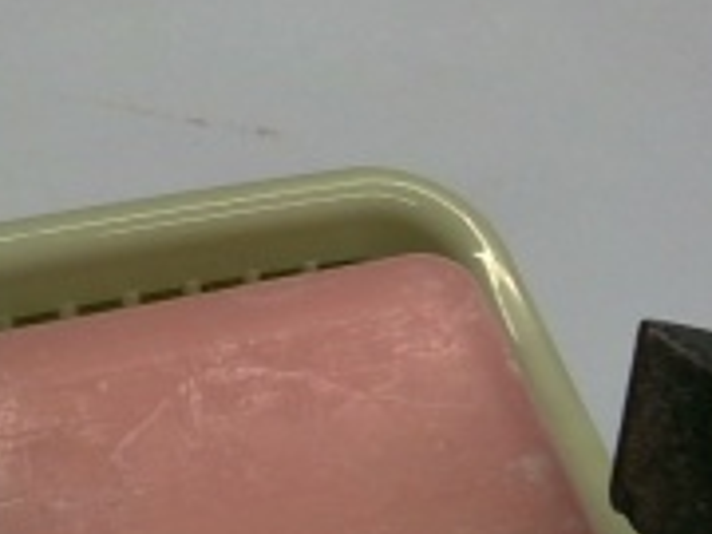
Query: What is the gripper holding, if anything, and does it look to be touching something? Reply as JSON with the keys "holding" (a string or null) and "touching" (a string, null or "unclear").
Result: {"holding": null, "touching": "unclear"}
Query: Quick one: depth of the pale green soap dish at 124,243 (cm)? No need to be exact.
Result: ~12 centimeters.
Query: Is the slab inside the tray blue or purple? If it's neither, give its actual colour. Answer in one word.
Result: Pink
Query: Which one is closer up, the spot at pixel 710,235 or the spot at pixel 156,452?
Result: The spot at pixel 156,452.
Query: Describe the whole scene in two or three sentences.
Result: A pale green, glossy dish with rounded corners and a row of slots holds a flat pink slab with a scuffed, scratched surface. It sits on a plain light grey surface that has a faint dark mark on it. A dark, blocky piece, probably part of the gripper, comes in at the right edge.
Query: Report the depth value at the spot at pixel 710,492. I need it in cm. No need to be exact.
Result: ~9 centimeters.
